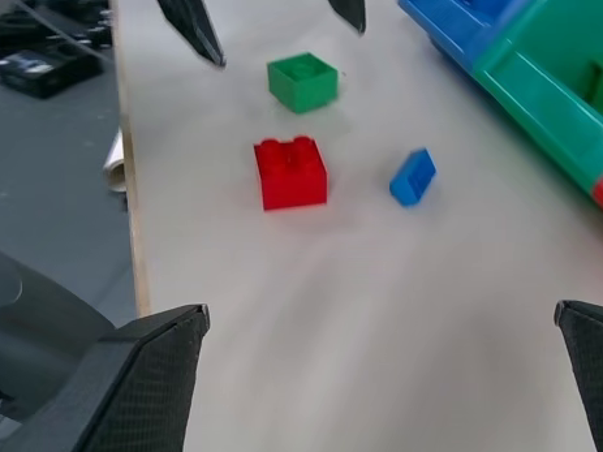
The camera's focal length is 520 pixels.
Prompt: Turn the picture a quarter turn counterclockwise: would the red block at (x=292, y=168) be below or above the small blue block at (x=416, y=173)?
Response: Below

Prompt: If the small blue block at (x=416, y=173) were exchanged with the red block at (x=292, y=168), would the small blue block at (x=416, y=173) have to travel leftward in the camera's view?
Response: Yes

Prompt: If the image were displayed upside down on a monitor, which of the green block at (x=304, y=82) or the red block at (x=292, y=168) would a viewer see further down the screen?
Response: The green block

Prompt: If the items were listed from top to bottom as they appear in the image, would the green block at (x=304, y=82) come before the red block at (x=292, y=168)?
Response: Yes

